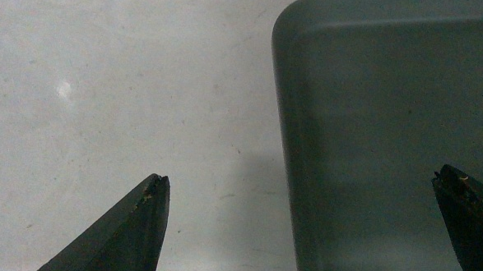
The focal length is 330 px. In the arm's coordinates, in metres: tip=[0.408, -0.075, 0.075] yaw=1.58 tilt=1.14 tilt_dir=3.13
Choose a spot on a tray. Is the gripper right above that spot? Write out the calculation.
Tray: pixel (401, 83)
Going straight down, the gripper lands at: (292, 200)
Gap right in the picture ~ 0.066 m
Gap up in the picture ~ 0.073 m
Picture right, in the arm's axes = (cos(yaw), sin(yaw)) = (cos(1.58), sin(1.58)) = (-0.009, 1.000)
Picture up, in the arm's axes = (-sin(yaw), cos(yaw)) = (-1.000, -0.009)
Move = gap right * picture right + gap up * picture up = 0.066 * (-0.009, 1.000) + 0.073 * (-1.000, -0.009) = (-0.074, 0.065) m
Target = tip + move = (0.408, -0.075) + (-0.074, 0.065) = (0.334, -0.010) m
Distance to move = sqrt((-0.074)**2 + 0.065**2) = 0.098 m
Lined up (within 0.02 m)? 0.098 >= 0.02, so no
